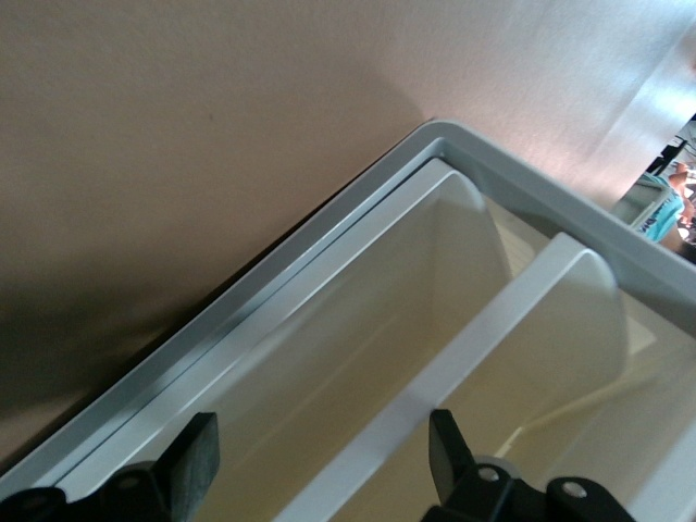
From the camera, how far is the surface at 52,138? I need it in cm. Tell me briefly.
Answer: In camera coordinates, the surface at 52,138 has a depth of 9.4 cm.
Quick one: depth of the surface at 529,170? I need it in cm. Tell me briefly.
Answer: The camera is separated from the surface at 529,170 by 17.7 cm.
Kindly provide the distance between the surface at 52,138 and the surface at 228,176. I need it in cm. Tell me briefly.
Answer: The estimated distance from the surface at 228,176 to the surface at 52,138 is 5.1 cm.
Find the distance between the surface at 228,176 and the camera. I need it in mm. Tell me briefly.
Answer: Seen from the camera, the surface at 228,176 lies at a depth of 137 mm.
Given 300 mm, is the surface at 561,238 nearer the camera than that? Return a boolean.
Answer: True
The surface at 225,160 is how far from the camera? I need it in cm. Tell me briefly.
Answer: Relative to the camera, the surface at 225,160 sits at a depth of 13.2 cm.
